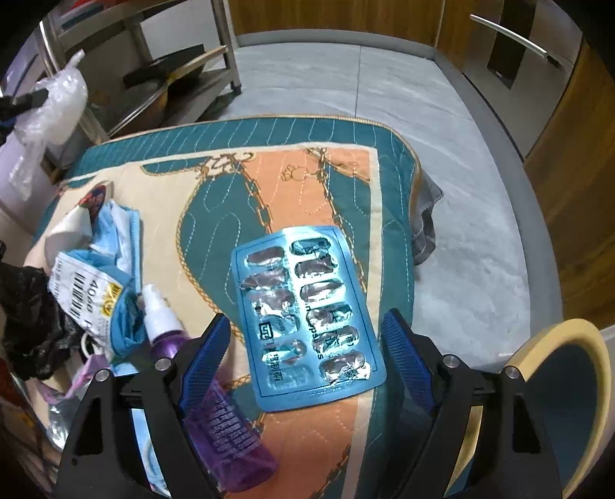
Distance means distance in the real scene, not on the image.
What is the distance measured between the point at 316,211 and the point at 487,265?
0.416 m

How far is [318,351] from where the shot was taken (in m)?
0.111

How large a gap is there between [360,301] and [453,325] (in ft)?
1.036

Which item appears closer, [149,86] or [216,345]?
[216,345]

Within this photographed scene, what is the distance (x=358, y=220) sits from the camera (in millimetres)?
146

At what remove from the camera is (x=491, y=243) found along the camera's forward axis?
391mm

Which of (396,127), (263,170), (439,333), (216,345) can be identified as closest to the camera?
(216,345)

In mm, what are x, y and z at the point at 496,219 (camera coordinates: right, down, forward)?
(435, -81, 415)

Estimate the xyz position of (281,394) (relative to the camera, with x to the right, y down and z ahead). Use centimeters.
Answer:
(-1.4, 7.1, 10.4)

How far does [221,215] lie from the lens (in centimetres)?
15.9

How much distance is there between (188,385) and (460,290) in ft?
1.402

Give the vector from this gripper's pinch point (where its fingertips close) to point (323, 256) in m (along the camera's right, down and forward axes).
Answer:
(0.007, -0.035, 0.002)

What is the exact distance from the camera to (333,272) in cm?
12.8

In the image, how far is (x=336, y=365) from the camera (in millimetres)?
108

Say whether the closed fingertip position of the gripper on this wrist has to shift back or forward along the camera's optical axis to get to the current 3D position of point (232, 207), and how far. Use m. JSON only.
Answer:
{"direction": "forward", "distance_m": 0.032}

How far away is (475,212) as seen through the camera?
42.5 centimetres

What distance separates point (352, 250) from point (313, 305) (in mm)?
41

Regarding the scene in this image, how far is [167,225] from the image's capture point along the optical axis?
161 millimetres

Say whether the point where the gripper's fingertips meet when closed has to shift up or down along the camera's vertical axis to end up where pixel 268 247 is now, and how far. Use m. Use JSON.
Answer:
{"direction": "up", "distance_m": 0.041}

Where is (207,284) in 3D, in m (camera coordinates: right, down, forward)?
(-0.063, 0.019, 0.138)

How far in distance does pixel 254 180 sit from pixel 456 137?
673 millimetres

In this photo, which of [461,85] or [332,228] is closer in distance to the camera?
[332,228]

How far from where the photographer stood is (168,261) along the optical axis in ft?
0.483

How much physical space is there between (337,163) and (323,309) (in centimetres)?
10.9

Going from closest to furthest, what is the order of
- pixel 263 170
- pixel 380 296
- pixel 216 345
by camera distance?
1. pixel 216 345
2. pixel 380 296
3. pixel 263 170

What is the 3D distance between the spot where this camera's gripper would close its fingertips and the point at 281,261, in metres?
0.036

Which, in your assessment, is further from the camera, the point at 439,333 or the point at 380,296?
the point at 439,333
